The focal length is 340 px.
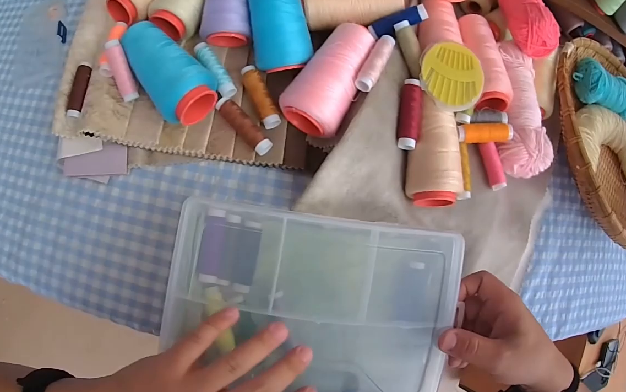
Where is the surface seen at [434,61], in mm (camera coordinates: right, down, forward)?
(114, -117, 277)

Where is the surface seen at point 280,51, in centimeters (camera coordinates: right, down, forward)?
(-2.7, -12.7, 28.0)

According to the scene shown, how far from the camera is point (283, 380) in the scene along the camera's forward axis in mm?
206

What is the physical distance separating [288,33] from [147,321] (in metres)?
0.294

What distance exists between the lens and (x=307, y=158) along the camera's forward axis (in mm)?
308

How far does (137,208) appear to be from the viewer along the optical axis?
0.289 metres

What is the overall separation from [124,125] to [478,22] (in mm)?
383

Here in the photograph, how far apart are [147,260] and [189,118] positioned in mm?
138

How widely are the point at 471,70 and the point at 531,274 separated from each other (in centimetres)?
23.9

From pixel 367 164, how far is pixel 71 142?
0.923ft

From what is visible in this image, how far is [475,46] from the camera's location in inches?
11.71

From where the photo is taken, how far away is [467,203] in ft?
1.007

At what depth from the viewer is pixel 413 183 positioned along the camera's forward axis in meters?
0.287

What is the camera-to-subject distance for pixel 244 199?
1.001ft

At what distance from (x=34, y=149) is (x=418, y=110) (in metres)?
0.400

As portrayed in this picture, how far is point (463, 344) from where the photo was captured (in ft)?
0.769

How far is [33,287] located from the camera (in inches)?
10.21

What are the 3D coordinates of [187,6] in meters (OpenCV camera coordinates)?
(-0.117, -0.181, 0.272)
